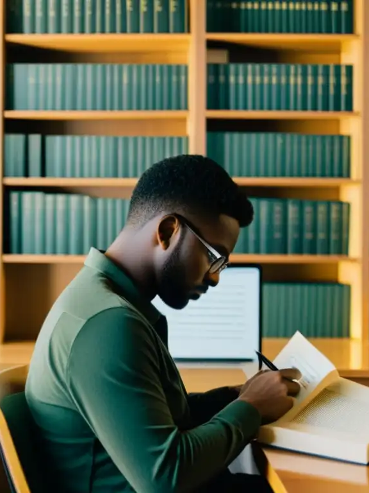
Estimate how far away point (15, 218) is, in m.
2.578
